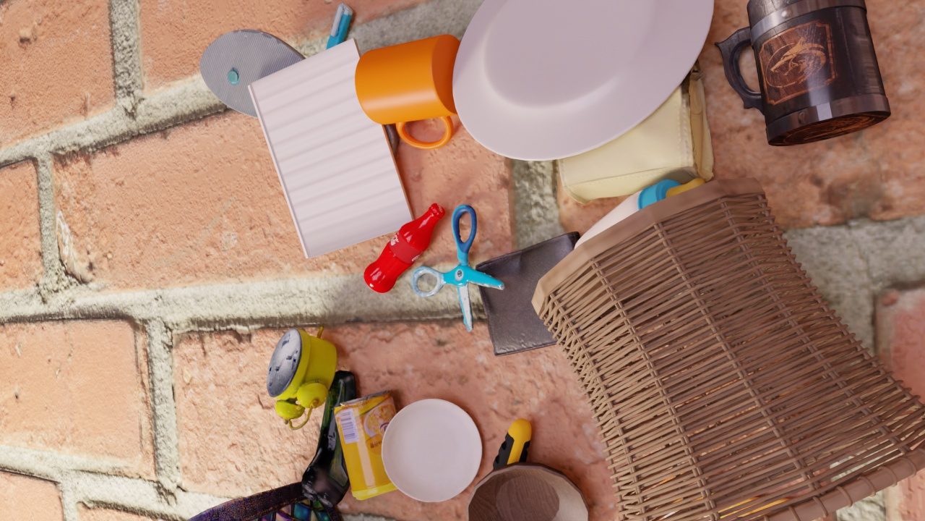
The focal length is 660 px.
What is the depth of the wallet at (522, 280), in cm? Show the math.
Opposite edges: (577, 232), (496, 354)
True span across the line of sight ≈ 14.2 cm
Span in the image = √((577 − 496)² + (354 − 232)²) = 146 px
Depth = focal length × true span ÷ span in the image = 660 × 14.2 ÷ 146 = 64.2 cm
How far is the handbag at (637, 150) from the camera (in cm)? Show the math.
Opposite edges: (556, 162), (710, 132)
True span across the line of sight ≈ 13.3 cm
Span in the image = √((710 − 556)² + (162 − 132)²) = 157 px
Depth = focal length × true span ÷ span in the image = 660 × 13.3 ÷ 157 = 55.9 cm
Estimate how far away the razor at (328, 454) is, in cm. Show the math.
Opposite edges: (352, 373), (313, 500)
True span across the line of sight ≈ 15.4 cm
Span in the image = √((352 − 313)² + (500 − 373)²) = 133 px
Depth = focal length × true span ÷ span in the image = 660 × 15.4 ÷ 133 = 76.4 cm
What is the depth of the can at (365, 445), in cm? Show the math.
Opposite edges: (362, 397), (383, 494)
True span across the line of sight ≈ 10.9 cm
Span in the image = √((383 − 362)² + (494 − 397)²) = 99 px
Depth = focal length × true span ÷ span in the image = 660 × 10.9 ÷ 99 = 72.7 cm
